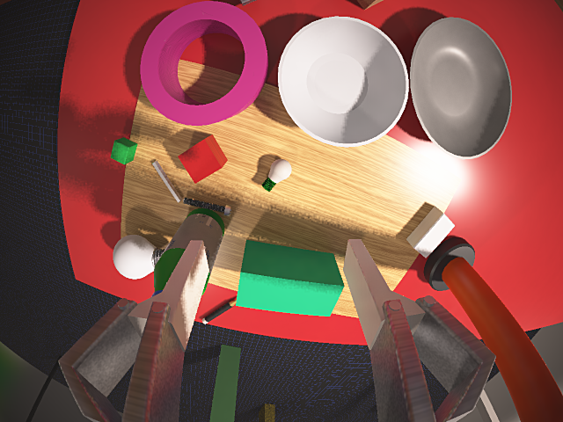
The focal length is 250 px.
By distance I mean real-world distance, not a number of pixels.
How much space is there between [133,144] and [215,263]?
0.178m

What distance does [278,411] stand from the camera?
2066 millimetres

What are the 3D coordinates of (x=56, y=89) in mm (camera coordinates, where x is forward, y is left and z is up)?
(764, 1093, 592)

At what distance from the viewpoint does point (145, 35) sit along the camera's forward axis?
19.4 cm

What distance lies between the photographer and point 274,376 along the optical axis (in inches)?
66.13

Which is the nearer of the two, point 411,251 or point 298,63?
point 298,63

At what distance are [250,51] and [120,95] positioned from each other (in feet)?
0.538

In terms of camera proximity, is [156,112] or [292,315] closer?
[156,112]

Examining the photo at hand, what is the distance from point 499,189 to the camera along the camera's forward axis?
0.280 m

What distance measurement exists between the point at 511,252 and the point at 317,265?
1.344ft

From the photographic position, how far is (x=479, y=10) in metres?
0.173

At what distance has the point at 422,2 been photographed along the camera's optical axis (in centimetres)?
18.0

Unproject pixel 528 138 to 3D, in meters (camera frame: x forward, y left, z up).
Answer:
(0.244, -0.386, 0.113)

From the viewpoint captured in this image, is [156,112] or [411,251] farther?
[411,251]

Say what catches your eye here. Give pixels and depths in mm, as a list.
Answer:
- bulb (277, 173): 243 mm
- bottle (190, 229): 232 mm
- block (288, 280): 247 mm
- bolt (208, 206): 268 mm
- bowl (343, 81): 220 mm
- cube (203, 159): 223 mm

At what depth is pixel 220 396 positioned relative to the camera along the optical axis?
1.127m

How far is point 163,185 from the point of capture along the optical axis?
265 millimetres

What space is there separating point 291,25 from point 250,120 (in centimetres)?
10.8
